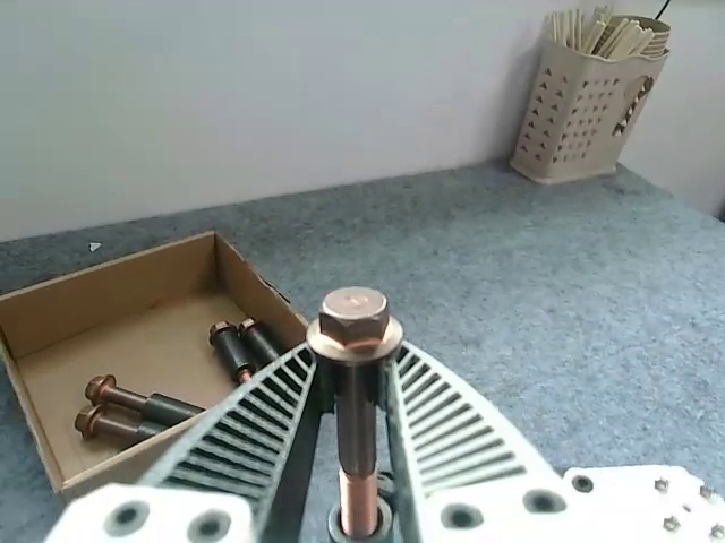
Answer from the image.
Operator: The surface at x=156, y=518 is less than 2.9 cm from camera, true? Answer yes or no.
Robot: no
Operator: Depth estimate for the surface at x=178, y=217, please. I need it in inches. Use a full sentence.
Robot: The estimated depth of the surface at x=178, y=217 from the camera is 19.4 in.
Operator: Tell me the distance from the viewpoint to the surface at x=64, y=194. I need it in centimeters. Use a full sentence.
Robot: The surface at x=64, y=194 sits 43.7 cm from the camera.
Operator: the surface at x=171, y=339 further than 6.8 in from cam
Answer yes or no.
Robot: yes
